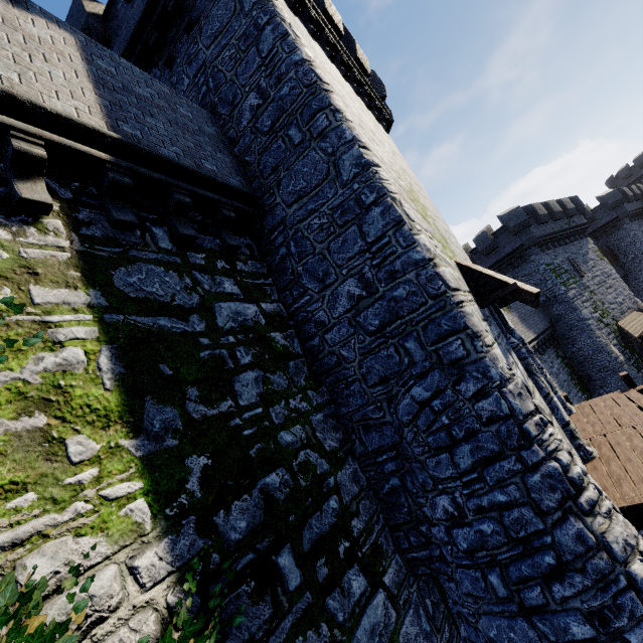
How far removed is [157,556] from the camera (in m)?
3.04

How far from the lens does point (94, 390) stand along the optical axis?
3333mm

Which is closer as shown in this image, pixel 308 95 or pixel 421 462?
pixel 421 462

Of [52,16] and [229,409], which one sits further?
[52,16]

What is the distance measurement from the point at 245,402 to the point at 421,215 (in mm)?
5429

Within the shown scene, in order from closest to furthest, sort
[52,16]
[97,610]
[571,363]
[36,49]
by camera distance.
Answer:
[97,610] < [36,49] < [52,16] < [571,363]

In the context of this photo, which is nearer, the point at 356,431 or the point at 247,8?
the point at 356,431

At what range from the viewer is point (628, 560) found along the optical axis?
4.07m

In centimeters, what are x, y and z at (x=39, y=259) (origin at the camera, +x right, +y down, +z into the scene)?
(-313, -70, 358)

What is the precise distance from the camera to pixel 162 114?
6027 millimetres

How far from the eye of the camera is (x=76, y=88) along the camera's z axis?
4.66 m

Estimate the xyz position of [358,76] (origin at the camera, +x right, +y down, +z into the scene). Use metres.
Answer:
(1.45, -9.58, 12.59)

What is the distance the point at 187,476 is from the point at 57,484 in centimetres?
118

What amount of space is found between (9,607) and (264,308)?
4.68 m

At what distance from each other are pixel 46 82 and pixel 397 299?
5.85 m

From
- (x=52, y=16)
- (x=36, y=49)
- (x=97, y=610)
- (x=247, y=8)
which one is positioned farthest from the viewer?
(x=247, y=8)

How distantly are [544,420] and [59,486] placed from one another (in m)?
5.91

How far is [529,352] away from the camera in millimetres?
9963

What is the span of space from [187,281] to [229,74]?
18.8 feet

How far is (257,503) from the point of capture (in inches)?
160

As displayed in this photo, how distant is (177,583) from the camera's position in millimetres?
3050

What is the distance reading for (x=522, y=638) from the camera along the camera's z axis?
410 centimetres

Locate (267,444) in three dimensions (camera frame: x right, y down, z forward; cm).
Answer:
(-78, 177, 465)
